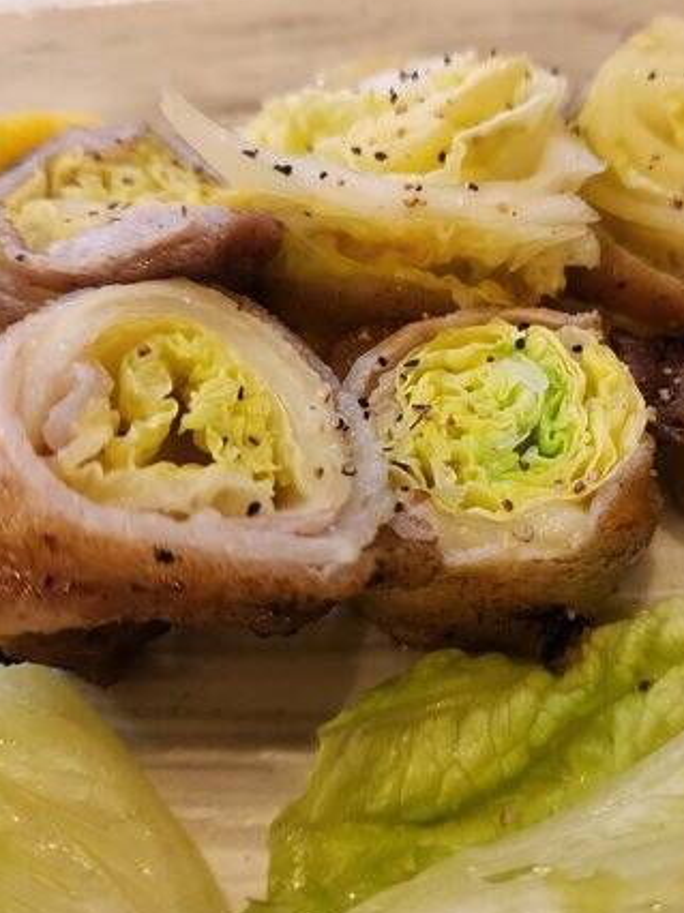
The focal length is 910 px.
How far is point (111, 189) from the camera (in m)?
0.17
